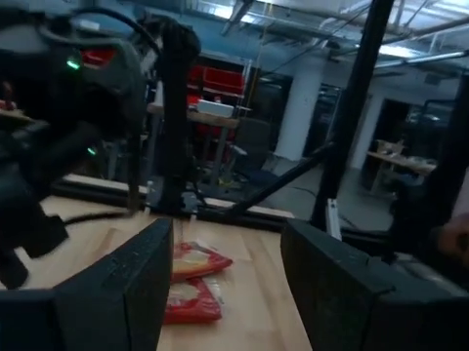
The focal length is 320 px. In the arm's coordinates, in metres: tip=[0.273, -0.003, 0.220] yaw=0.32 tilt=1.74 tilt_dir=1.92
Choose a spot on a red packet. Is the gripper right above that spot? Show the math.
Red packet: at (193, 307)
Going straight down, the gripper lands: below the picture
Error right in the picture ≈ 0.018 m
Error up in the picture ≈ 0.276 m
Picture right, in the arm's axes = (cos(yaw), sin(yaw)) = (cos(0.32), sin(0.32)) = (0.949, 0.315)
Picture up, in the arm's axes = (-sin(yaw), cos(yaw)) = (-0.315, 0.949)
Move = error right × picture right + error up × picture up = 0.018 × (0.949, 0.315) + 0.276 × (-0.315, 0.949) = (-0.070, 0.268) m
Goal = tip + move = (0.273, -0.003) + (-0.070, 0.268) = (0.203, 0.265) m
Length of the move = √((-0.070)² + 0.268²) = 0.277 m
Lined up (within 0.02 m)? 0.277 ≥ 0.02, so no
